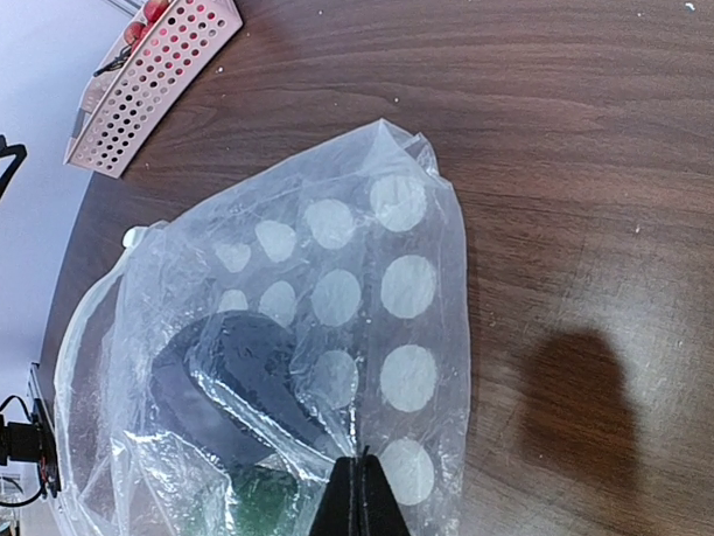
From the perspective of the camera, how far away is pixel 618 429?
0.116 meters

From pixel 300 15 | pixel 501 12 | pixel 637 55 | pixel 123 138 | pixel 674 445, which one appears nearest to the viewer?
pixel 674 445

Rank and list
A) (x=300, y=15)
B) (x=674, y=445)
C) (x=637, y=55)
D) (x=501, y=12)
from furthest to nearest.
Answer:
(x=300, y=15), (x=501, y=12), (x=637, y=55), (x=674, y=445)

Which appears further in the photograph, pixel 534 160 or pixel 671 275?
pixel 534 160

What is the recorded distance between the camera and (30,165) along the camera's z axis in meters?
0.510

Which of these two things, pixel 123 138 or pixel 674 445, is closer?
pixel 674 445

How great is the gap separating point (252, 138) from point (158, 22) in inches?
7.90

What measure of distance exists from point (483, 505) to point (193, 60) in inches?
18.59

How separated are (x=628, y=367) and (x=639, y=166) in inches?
3.23

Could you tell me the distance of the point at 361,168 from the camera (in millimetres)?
204

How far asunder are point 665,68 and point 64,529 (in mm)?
760

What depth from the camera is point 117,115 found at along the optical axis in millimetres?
383

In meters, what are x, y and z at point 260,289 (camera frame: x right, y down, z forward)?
(-0.048, 0.011, 0.194)

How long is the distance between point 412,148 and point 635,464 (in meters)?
0.176

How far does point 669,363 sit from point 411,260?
0.382ft

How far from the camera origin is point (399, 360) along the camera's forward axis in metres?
0.162

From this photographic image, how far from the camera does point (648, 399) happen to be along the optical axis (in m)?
0.112

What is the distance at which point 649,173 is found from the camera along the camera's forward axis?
0.130 metres

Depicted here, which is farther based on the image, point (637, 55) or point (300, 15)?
point (300, 15)

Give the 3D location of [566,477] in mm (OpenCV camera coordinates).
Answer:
(79, 79, 121)

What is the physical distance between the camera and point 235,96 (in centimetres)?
32.8

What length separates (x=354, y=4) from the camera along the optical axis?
26.9cm

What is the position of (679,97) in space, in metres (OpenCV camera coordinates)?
(0.145, -0.076, 0.125)
